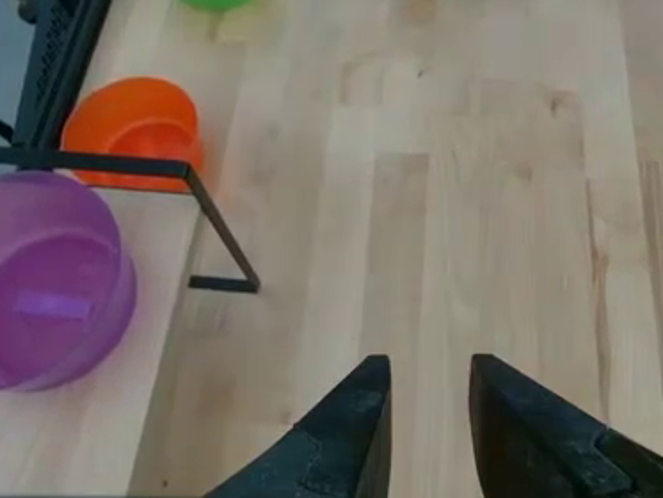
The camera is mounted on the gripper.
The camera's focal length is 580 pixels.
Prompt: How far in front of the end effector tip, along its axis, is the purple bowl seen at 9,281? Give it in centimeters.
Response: 20.7 centimeters

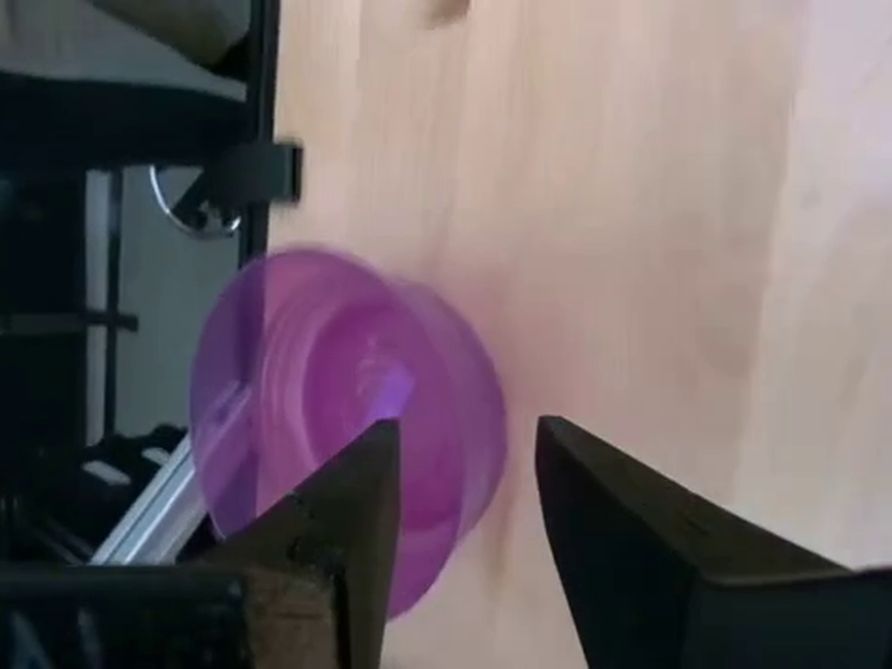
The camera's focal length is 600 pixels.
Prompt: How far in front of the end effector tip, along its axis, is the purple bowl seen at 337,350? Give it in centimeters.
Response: 12.3 centimeters

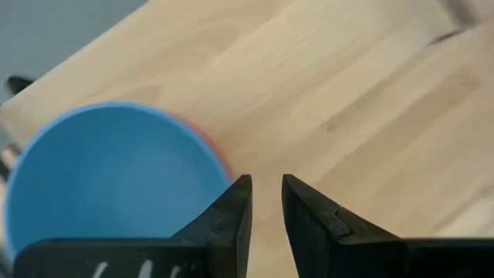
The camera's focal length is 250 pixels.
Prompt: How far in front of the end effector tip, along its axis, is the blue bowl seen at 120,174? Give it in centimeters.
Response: 10.2 centimeters

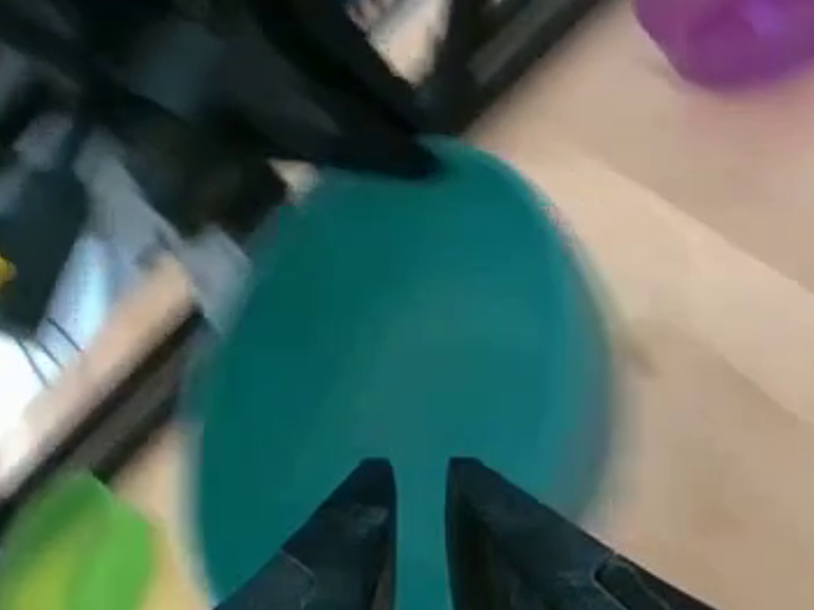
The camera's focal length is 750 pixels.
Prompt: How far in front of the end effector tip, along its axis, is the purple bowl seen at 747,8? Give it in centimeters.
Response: 37.6 centimeters

